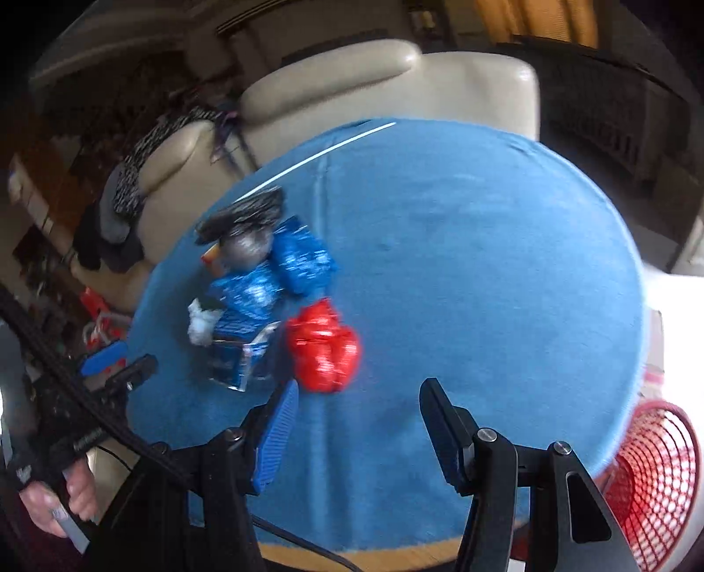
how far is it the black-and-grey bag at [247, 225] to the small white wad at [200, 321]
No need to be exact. 130 millimeters
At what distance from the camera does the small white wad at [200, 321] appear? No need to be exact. 270 millimeters
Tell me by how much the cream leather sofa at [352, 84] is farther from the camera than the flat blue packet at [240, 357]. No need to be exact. 329 millimeters
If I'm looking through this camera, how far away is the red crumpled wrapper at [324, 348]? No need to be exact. 206 millimeters
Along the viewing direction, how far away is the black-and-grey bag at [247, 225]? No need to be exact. 219 millimeters
